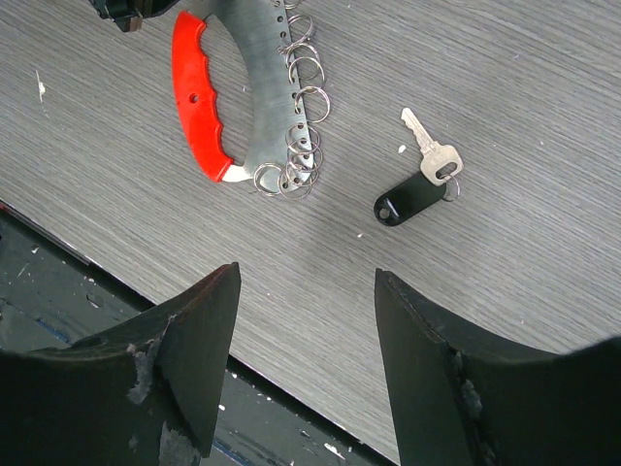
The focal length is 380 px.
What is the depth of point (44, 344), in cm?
31.3
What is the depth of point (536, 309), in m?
0.236
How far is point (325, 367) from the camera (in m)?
0.269
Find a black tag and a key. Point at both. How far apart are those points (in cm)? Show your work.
Black tag: pixel (417, 193), depth ≈ 23.8 cm
Key: pixel (439, 155), depth ≈ 23.5 cm
Gap across the image ≈ 2.6 cm
Depth gap = 23.8 - 23.5 = 0.3 cm
Straight-line distance = √(gap across the image² + depth gap²) = √(2.6² + 0.3²) = 2.6 cm
